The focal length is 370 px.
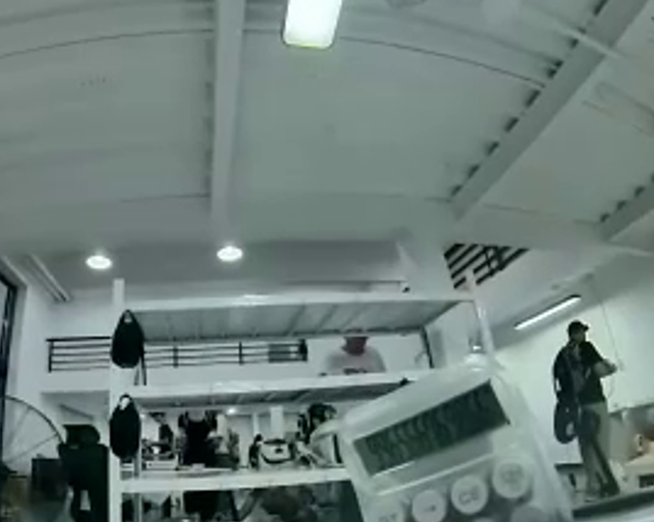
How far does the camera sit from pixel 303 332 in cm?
235.0

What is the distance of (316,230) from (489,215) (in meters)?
1.61

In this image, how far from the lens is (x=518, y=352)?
585.2 cm

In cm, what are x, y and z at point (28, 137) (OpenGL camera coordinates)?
(-160.3, 81.3, -165.7)

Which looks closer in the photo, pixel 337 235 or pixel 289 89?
pixel 289 89

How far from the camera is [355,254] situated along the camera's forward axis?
6.41 m

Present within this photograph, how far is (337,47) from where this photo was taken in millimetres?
1840

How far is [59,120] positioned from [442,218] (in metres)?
2.79

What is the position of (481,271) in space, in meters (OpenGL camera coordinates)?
(2.425, -0.113, -6.013)

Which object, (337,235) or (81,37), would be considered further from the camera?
(337,235)

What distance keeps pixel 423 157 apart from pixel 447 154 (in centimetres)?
17.9

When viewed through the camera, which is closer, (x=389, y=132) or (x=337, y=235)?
(x=389, y=132)

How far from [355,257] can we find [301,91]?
14.730ft

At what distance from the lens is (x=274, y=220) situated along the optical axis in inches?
105.56

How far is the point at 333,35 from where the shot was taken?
1.42m

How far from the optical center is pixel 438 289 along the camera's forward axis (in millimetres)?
2729

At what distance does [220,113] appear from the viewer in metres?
1.80

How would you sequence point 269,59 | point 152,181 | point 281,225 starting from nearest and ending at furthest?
point 269,59 < point 152,181 < point 281,225

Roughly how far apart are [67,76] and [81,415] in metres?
6.28

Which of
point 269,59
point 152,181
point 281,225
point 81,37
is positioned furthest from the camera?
point 281,225

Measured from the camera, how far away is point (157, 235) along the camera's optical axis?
7.802 ft

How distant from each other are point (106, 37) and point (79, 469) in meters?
2.66

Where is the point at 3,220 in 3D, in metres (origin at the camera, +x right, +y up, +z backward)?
(-2.208, 0.420, -1.985)
